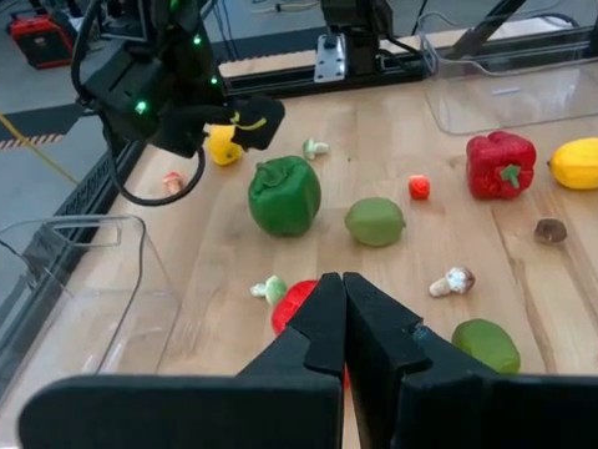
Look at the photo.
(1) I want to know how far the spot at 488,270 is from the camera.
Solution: In this image, the depth of the spot at 488,270 is roughly 15.1 inches.
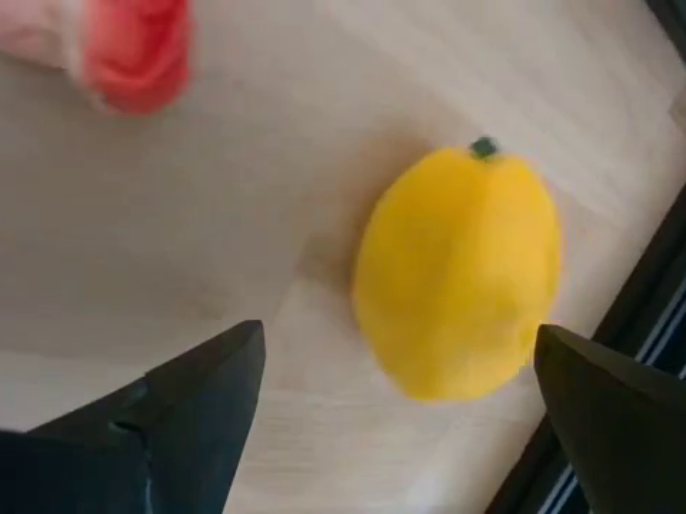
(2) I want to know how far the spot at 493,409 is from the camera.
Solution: In this image, the depth of the spot at 493,409 is roughly 7.9 inches.
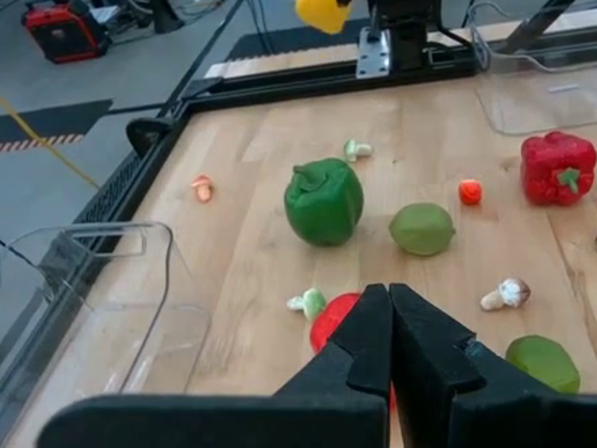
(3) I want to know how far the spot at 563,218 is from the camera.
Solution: In this image, the depth of the spot at 563,218 is roughly 16.0 inches.
